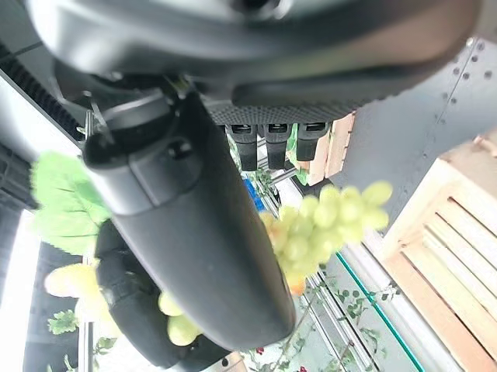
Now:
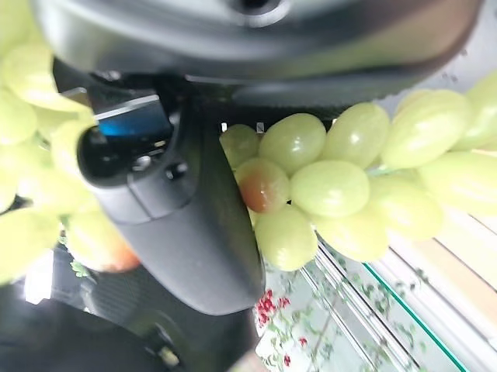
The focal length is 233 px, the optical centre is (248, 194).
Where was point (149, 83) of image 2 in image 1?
on the gripper
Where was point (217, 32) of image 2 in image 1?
on the gripper
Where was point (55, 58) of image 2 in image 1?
on the gripper
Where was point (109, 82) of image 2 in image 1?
on the gripper
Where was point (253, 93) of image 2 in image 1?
on the gripper
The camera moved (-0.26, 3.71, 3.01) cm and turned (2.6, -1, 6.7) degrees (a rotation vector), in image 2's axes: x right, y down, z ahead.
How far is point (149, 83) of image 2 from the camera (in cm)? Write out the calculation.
Match in image 1: it moves with the camera, so can't triangulate
Estimated depth ≈ 4.9 cm
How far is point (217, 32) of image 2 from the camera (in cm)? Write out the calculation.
Match in image 1: it moves with the camera, so can't triangulate
Estimated depth ≈ 4.2 cm
